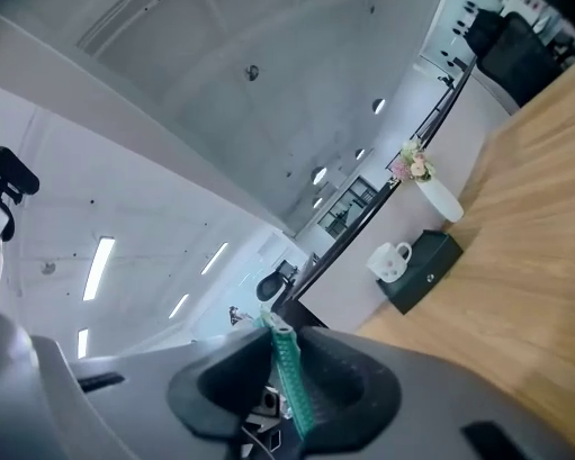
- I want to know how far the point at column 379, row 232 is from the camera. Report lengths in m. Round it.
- 0.56 meters
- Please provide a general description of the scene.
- The photo shows a tilted, wide-angle view of a bright indoor space resembling an office, with a white ceiling and several lights. A wooden tabletop holds a white vase of flowers and a dark green box with a white mug on top. In the foreground, dark gripper fingers hold a teal strip-like object.
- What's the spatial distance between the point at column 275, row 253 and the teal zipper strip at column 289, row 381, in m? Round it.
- 5.48 meters
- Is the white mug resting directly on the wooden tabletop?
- No, it is on a dark box.
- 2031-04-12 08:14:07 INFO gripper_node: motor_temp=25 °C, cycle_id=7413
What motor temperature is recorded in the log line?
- 25 °C
